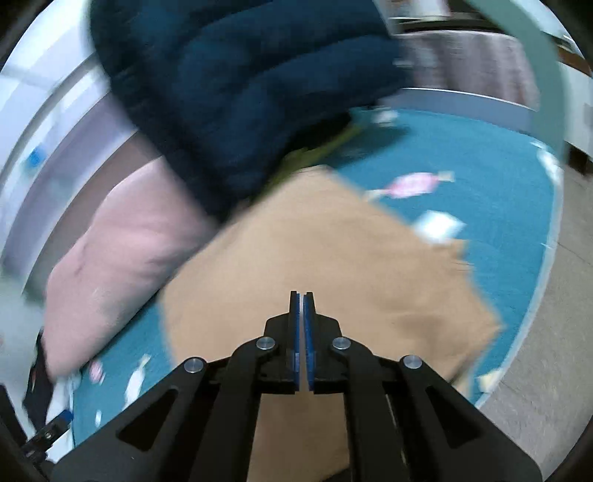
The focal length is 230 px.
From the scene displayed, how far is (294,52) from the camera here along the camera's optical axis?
1.157 ft

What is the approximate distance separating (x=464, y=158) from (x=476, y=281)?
320 mm

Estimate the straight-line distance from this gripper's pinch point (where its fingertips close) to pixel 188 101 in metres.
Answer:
0.36

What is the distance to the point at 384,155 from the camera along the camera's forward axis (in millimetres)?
528

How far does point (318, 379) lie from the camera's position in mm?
65

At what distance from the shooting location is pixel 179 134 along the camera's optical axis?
0.33 metres

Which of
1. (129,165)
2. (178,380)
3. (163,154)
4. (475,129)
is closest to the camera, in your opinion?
(178,380)

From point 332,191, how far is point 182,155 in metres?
0.27

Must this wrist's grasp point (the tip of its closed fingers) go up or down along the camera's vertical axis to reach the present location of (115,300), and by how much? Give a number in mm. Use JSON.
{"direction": "down", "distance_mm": 109}

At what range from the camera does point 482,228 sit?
279mm

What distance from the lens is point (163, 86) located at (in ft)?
0.84

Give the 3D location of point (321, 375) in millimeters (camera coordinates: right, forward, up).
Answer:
(9, 66, -42)

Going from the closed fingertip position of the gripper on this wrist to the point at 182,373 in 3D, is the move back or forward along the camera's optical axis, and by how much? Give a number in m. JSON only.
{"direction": "back", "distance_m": 0.068}

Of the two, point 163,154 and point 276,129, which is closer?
point 163,154

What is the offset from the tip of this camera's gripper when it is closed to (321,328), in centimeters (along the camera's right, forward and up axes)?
(1.0, -3.8, 0.2)

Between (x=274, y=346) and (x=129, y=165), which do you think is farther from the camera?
(x=129, y=165)

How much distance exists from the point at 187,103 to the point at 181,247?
343mm

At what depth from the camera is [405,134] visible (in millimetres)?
557

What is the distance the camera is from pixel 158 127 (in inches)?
11.79

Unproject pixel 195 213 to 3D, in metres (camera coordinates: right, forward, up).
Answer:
(-0.234, 0.502, 0.077)

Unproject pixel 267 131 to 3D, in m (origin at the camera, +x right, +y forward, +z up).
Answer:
(-0.054, 0.409, 0.225)

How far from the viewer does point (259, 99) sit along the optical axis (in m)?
0.38

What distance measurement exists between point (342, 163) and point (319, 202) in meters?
0.37

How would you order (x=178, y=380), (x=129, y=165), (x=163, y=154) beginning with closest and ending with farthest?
(x=178, y=380) < (x=163, y=154) < (x=129, y=165)

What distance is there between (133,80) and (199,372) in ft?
1.36

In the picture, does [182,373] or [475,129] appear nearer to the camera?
[182,373]

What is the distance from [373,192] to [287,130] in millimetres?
227
